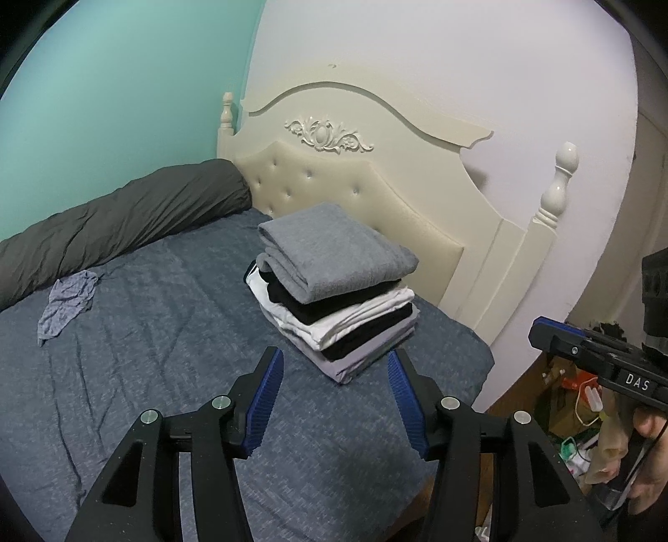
**What depth does the camera see the cream headboard at (x=375, y=195) at?
(A) 67.5 cm (B) 130.3 cm (C) 18.1 cm (D) 35.0 cm**
(A) 67.5 cm

**What depth does the camera see the spot at pixel (x=280, y=307) at?
(A) 52.9 cm (B) 82.8 cm**
(A) 52.9 cm

**What depth does the camera see the dark rolled duvet at (x=117, y=225) at?
(A) 33.9 cm (B) 66.6 cm**
(B) 66.6 cm

**What depth does the camera see the blue bed cover at (x=145, y=354) at?
(A) 154.2 cm (B) 281.9 cm (C) 46.1 cm (D) 84.3 cm**
(C) 46.1 cm

**What depth does the camera see the spot at pixel (x=203, y=424) at?
(A) 14.2 cm (B) 30.6 cm (C) 6.6 cm**
(C) 6.6 cm

**What depth does the camera see the folded grey sweater at (x=335, y=253) at?
(A) 19.5 cm (B) 42.5 cm**
(B) 42.5 cm

**how far away is the spot at pixel (x=448, y=350) from the camera in this shot
(A) 11.9 cm (B) 26.0 cm (C) 57.1 cm (D) 125.2 cm**
(C) 57.1 cm

**Need to know if the spot at pixel (x=317, y=207) is further from the camera than the spot at pixel (x=344, y=329).
(A) No (B) Yes**
(B) Yes

